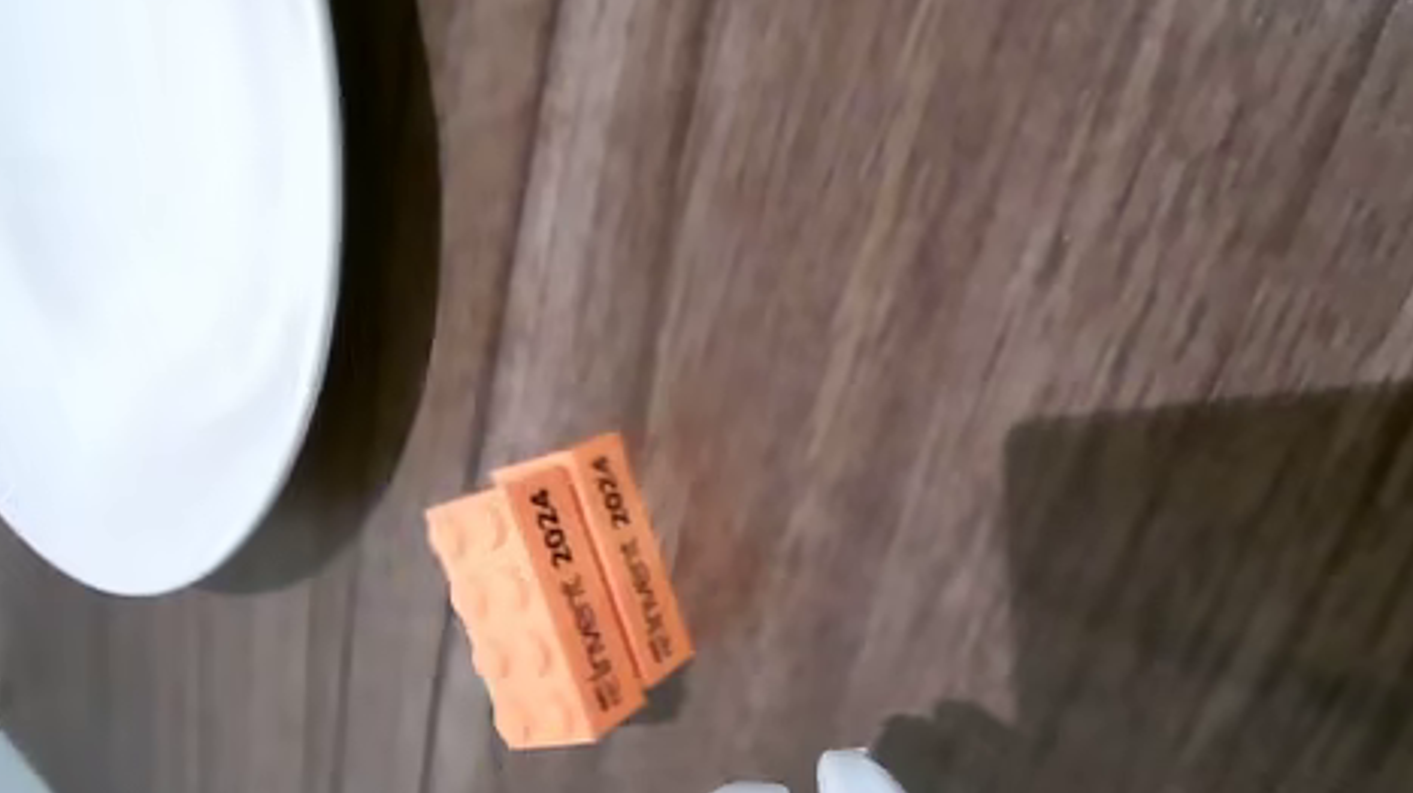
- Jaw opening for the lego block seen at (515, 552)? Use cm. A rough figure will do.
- Looks like 2 cm.
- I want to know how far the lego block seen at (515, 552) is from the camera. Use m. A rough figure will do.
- Depth: 0.14 m.
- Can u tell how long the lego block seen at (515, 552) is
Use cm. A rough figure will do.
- It comes to about 3 cm.
